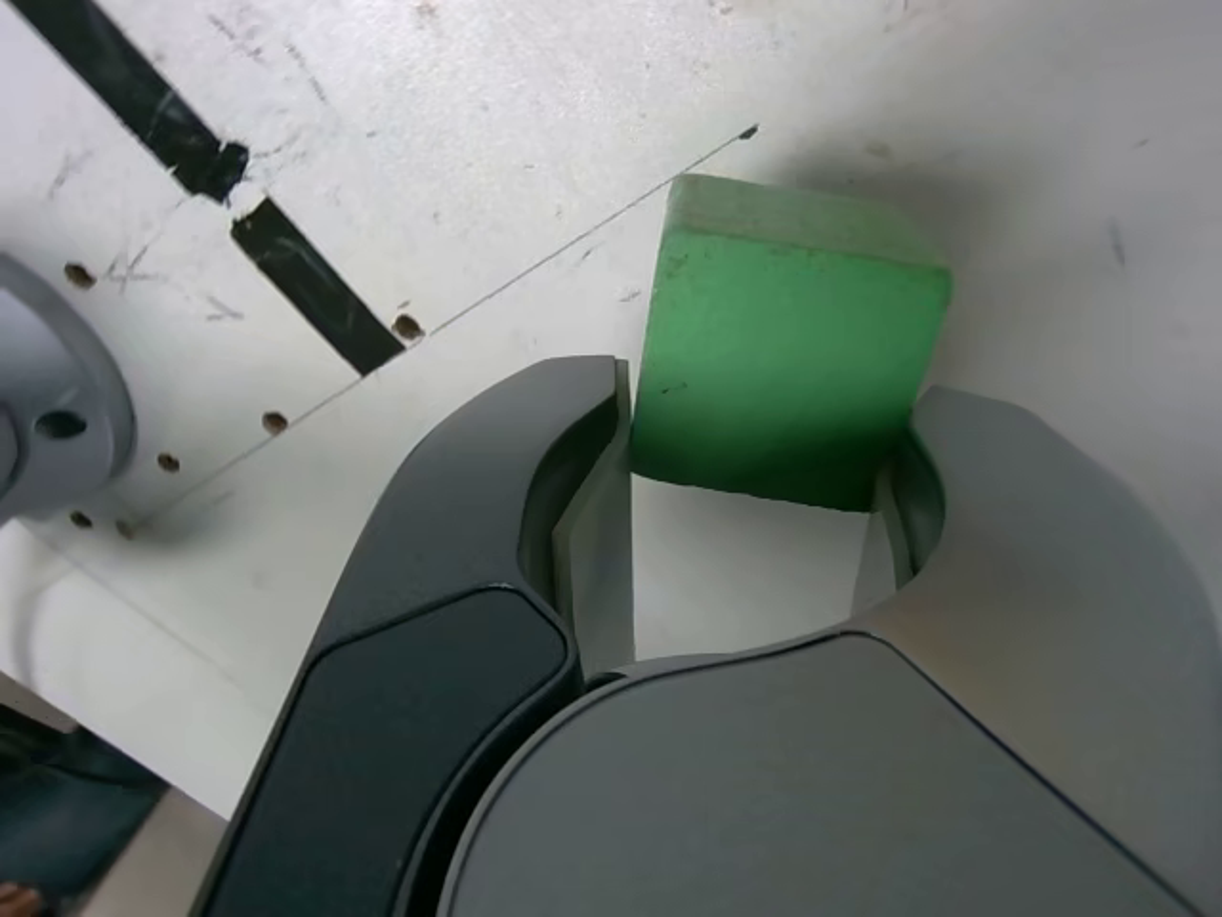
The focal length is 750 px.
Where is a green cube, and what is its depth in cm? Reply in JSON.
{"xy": [799, 300], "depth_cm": 9.4}
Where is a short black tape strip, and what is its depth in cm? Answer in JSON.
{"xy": [264, 234], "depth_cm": 21.2}
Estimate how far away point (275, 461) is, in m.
0.261
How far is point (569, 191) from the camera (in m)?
0.192
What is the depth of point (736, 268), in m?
0.094
